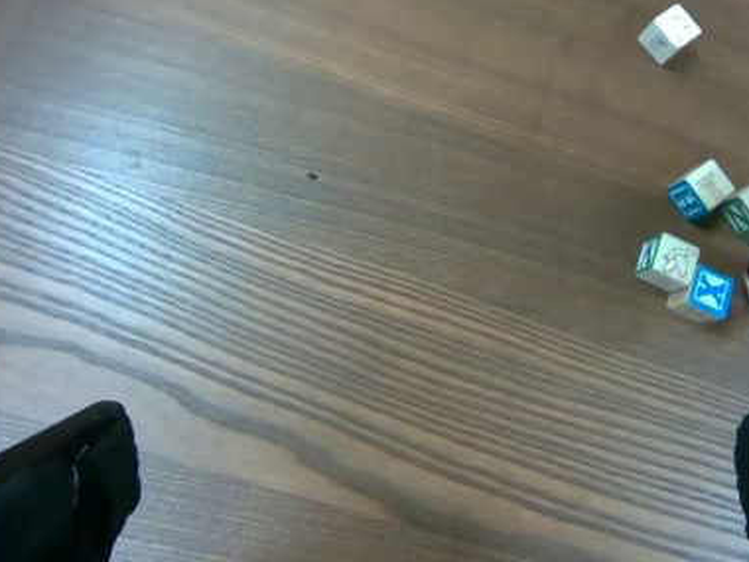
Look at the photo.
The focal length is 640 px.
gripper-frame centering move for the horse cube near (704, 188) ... 7.3 in to the right, 4.7 in down
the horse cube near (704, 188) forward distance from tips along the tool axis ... 13.9 in
